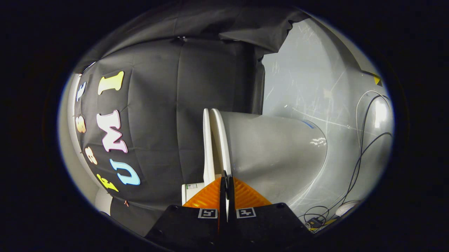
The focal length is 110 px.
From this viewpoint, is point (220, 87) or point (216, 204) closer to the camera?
point (216, 204)

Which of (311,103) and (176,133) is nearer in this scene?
(311,103)

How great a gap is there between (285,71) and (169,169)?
1055 mm

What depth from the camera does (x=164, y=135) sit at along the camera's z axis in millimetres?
663

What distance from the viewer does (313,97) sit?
357mm

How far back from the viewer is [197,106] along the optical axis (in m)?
0.667

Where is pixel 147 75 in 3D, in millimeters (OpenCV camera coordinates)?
(-504, -400, 510)

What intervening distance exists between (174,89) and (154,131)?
0.324 metres

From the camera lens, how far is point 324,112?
1.020ft

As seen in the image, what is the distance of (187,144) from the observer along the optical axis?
71.9 cm

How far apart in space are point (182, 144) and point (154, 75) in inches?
21.98

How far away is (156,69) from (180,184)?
99.6 cm

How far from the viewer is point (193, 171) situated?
78.8 cm

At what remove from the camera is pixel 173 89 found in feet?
1.953

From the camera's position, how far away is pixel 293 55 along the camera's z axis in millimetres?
381

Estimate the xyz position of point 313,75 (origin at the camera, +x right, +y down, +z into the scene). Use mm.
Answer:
(354, -261, 321)
